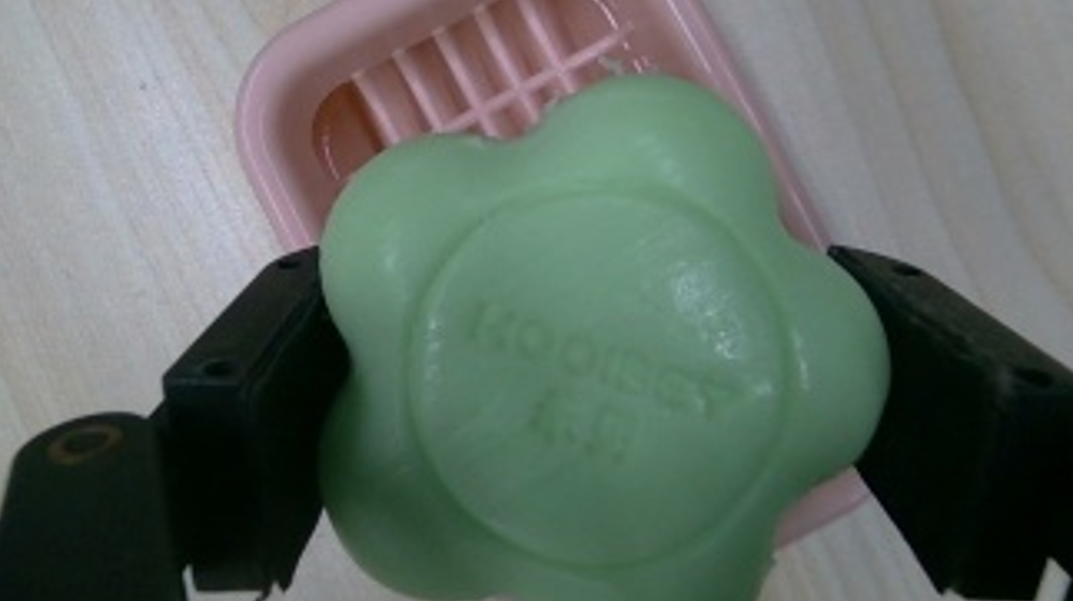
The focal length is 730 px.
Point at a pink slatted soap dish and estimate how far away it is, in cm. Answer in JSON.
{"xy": [476, 54], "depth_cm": 14.3}
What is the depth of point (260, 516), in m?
0.067
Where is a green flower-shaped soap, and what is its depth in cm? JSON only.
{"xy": [599, 373], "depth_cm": 6.9}
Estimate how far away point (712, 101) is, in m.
0.075
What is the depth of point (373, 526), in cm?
7.4
